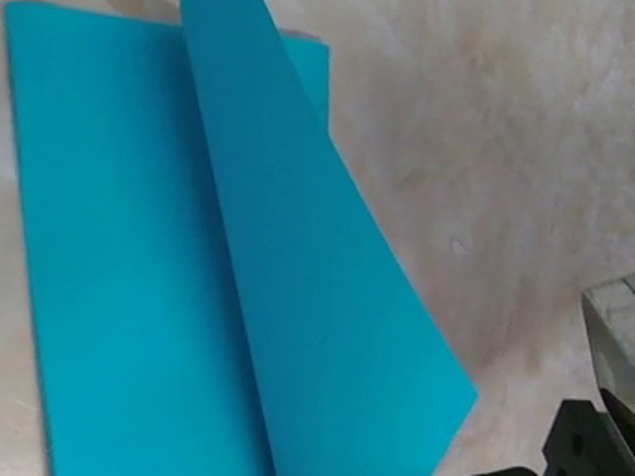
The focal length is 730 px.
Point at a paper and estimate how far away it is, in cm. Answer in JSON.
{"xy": [176, 404], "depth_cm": 16.9}
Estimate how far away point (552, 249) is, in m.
0.368
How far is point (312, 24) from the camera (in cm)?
19.1
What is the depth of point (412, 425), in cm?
15.4
